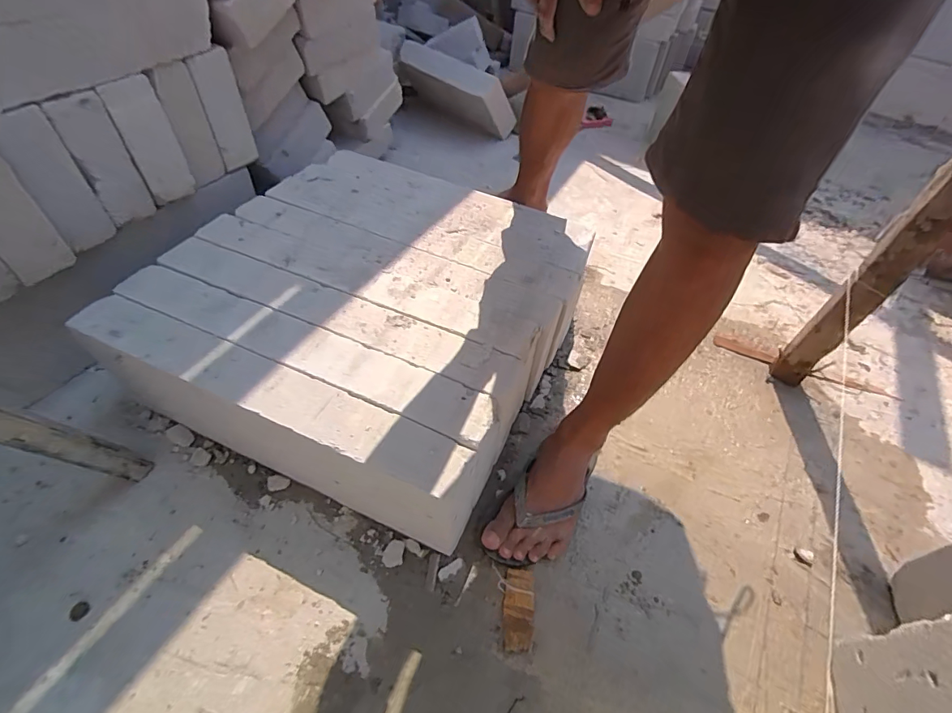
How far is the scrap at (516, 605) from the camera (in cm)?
60.9
